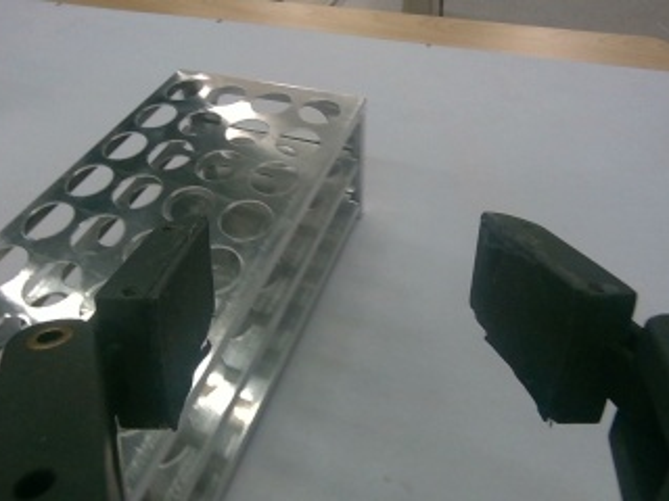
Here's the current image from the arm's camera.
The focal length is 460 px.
The surface at [93, 136] is how far from the surface at [28, 274] (cm)? No need to be exact.
21
Can you tell how far the surface at [28, 274] is from the camera (cm)? No need to be exact.
14
Tell me the distance from the viewpoint to the surface at [460, 199]. I need it in cm. No need to be exact.
27
what is distance between the surface at [67, 63] and the surface at [76, 261]
I need it in cm. No need to be exact.
33
